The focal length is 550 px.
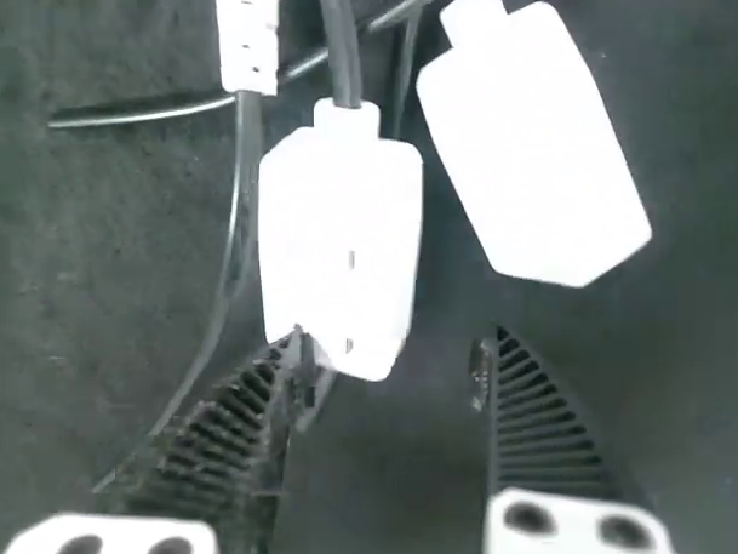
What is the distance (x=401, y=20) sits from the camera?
0.111 metres

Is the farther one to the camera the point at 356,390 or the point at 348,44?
the point at 356,390

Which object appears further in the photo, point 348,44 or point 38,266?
point 38,266

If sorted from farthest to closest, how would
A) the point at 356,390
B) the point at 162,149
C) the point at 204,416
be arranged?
1. the point at 356,390
2. the point at 162,149
3. the point at 204,416

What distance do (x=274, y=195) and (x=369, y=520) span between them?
0.114 metres

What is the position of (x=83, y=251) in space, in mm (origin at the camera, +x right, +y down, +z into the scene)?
(-66, -6, 127)

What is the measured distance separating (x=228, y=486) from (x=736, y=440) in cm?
15.4

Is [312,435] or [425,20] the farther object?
[312,435]

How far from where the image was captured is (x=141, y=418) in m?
0.148

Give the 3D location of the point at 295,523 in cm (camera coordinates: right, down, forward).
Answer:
(-2.3, 7.6, 17.1)

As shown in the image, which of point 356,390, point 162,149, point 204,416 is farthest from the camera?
point 356,390

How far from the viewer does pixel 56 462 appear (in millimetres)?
152

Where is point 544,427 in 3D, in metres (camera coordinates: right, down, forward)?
(0.031, 0.026, 0.097)

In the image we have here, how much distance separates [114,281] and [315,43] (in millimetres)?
72

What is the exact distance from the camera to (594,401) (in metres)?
0.158

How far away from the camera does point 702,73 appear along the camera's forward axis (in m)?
0.121

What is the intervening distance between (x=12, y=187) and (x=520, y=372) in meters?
0.116

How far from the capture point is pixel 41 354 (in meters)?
0.138

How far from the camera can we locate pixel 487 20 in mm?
103

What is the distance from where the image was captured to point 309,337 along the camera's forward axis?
0.120 meters

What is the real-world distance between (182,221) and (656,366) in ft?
0.427

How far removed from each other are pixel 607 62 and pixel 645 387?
0.089 metres

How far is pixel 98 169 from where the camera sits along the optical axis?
12.0 centimetres
